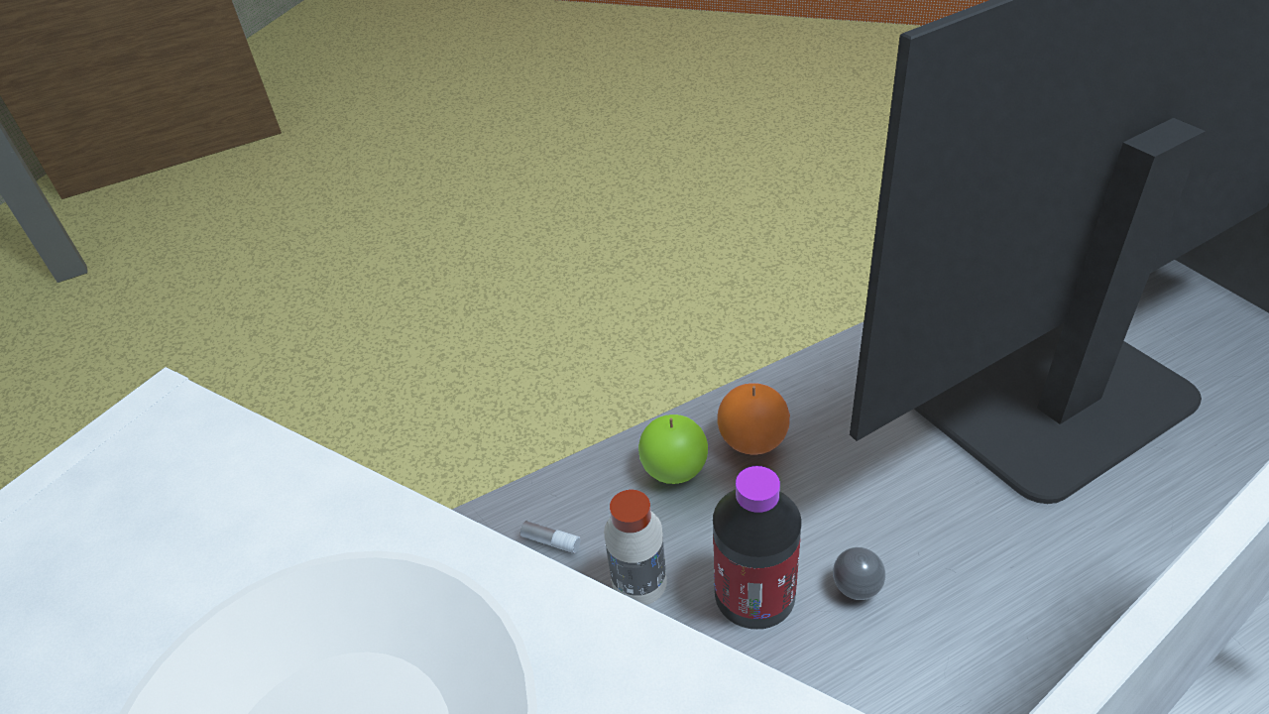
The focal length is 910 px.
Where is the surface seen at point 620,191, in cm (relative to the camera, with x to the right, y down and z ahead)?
(-4.6, -52.3, 288.1)

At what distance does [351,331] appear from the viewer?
247.1 centimetres

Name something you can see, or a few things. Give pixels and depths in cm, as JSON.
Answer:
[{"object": "monitor", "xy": [1053, 221], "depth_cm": 65.4}, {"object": "battery", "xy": [550, 536], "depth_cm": 75.6}]

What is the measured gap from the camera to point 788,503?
64.7cm

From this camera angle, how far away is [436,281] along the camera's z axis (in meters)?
2.610

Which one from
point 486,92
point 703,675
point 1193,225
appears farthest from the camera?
point 486,92

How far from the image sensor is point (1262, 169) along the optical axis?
0.799 m

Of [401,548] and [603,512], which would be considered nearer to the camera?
[401,548]

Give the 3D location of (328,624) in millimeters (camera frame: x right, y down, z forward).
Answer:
(-112, 98, 334)

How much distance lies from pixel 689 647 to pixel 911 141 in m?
0.326

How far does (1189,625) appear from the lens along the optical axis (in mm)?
358

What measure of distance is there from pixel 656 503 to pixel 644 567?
4.39 inches

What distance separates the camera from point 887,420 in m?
0.688

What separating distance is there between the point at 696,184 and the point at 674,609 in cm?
229.4

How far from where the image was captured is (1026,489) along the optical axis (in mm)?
759

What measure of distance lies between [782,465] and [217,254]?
8.103 ft

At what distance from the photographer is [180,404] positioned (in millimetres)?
441

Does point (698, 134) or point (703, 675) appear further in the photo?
point (698, 134)
